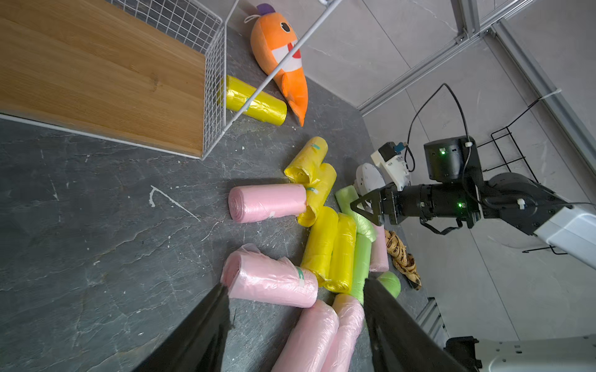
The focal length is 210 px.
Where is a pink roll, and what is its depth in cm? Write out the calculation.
Position in the image: (261, 202)
Edges: (266, 185), (268, 218)
Span in the image = √((268 - 266)² + (218 - 185)²) = 33 px
Actual span ≈ 4.7 cm
Depth = focal length · actual span / span in the image = 210 · 4.7 / 33 = 29.9 cm
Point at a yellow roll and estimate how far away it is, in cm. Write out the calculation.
Position in the image: (323, 231)
Edges: (306, 243), (333, 248)
Span in the image = √((333 - 306)² + (248 - 243)²) = 27 px
Actual span ≈ 4.7 cm
Depth = focal length · actual span / span in the image = 210 · 4.7 / 27 = 36.6 cm
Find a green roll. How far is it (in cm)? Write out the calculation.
Position in the image: (363, 243)
Edges: (356, 298), (365, 236)
Span in the image = √((365 - 356)² + (298 - 236)²) = 63 px
Actual span ≈ 12.4 cm
Depth = focal length · actual span / span in the image = 210 · 12.4 / 63 = 41.3 cm
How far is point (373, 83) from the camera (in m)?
0.808
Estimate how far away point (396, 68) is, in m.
0.770
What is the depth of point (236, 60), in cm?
44.4
